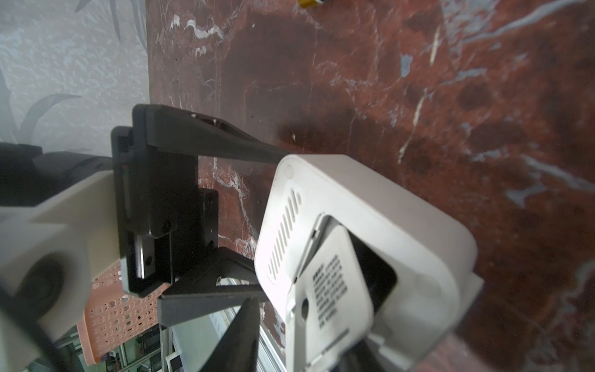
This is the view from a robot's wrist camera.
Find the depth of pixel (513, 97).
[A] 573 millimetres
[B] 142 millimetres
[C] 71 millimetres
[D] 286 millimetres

[C]

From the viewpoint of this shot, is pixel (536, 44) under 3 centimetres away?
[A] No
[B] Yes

[A]

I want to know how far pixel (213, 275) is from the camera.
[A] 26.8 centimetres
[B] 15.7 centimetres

[B]

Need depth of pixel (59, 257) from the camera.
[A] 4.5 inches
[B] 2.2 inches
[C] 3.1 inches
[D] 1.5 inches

[C]

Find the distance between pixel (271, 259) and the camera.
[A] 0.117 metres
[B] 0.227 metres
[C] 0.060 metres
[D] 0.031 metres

[A]

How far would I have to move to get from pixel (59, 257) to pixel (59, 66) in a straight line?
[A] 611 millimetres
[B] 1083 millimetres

[A]

